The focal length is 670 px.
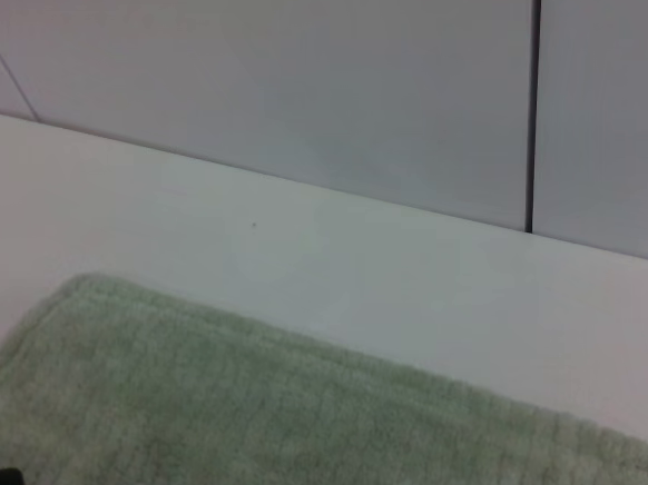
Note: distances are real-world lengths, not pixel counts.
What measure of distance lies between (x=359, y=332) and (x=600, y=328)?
0.365 ft

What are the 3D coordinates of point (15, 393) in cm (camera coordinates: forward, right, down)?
(33.4, -15.0, 7.3)

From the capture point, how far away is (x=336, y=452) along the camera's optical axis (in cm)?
28.1

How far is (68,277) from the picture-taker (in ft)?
1.294

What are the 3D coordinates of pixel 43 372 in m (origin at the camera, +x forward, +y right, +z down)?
(0.340, -0.138, 0.064)

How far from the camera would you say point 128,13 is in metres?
0.383

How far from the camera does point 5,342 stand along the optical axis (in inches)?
14.06

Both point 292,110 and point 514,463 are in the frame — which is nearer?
point 514,463

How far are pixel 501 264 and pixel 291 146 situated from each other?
140 mm

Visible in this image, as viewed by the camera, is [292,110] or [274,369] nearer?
[274,369]

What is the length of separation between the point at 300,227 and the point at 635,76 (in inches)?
7.63

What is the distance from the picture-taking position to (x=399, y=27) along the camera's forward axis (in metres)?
0.300

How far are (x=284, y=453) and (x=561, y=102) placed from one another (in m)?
0.190

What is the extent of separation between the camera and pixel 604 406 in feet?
0.922

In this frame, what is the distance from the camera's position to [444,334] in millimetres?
320

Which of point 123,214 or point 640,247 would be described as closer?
point 640,247

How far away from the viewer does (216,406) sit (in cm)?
30.6
